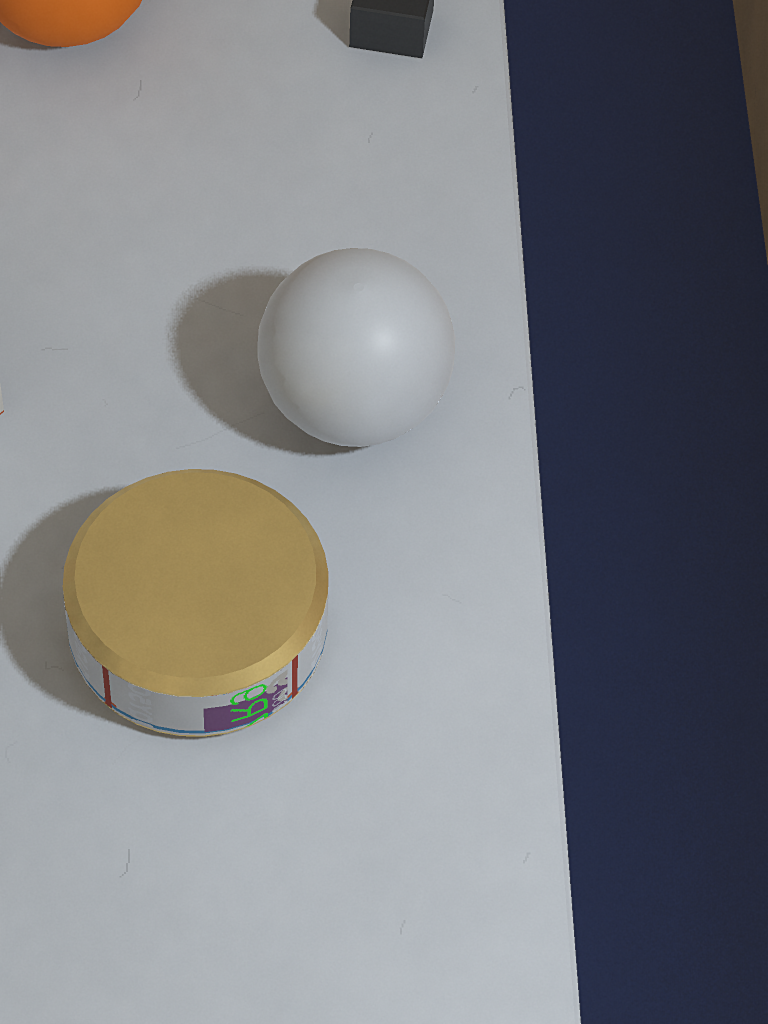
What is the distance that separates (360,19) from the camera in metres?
1.078

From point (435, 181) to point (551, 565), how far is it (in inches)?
35.45

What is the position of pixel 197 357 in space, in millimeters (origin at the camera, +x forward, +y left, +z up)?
(1013, 65, 54)

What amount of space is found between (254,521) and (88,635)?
6.7 centimetres

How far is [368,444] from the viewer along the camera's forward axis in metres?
0.973

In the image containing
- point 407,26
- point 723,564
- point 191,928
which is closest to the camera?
point 191,928

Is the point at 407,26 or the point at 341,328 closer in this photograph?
the point at 341,328

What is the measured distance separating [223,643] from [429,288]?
14.3cm

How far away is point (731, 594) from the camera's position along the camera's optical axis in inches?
76.08

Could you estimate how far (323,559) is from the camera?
0.932 metres

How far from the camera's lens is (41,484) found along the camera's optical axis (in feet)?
3.221

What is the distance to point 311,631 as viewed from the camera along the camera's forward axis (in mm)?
917

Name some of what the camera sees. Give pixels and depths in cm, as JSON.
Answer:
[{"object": "ball", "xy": [356, 347], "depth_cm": 94.3}]

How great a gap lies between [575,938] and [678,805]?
0.380 feet

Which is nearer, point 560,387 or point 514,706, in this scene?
point 514,706

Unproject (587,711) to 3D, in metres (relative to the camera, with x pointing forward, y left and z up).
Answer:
(1.881, -0.132, -0.129)

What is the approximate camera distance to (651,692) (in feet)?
6.201

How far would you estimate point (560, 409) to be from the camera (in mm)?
2010
